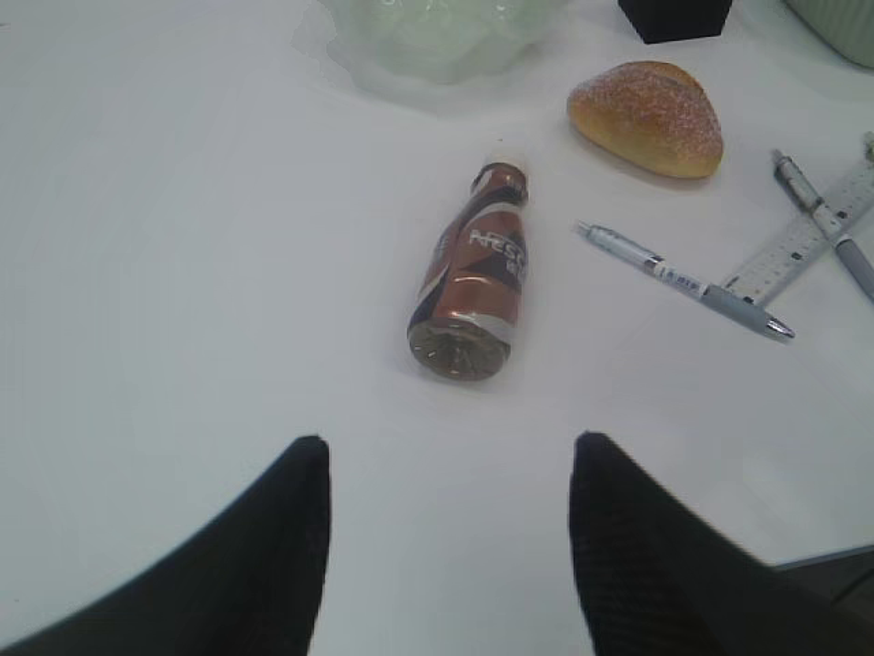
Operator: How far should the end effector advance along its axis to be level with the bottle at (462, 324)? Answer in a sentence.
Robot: In the gripper's forward direction, the gap from the tips to the bottle measures 223 millimetres.
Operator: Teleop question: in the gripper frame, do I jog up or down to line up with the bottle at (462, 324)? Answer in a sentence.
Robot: In the gripper's frame, the vertical direction toward the bottle at (462, 324) is down.
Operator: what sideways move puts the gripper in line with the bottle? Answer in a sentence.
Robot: The arm's lateral step to align the jaws with the bottle is 9 millimetres to the right.
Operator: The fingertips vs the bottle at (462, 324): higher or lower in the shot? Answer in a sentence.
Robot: The fingertips are lower in the shot.
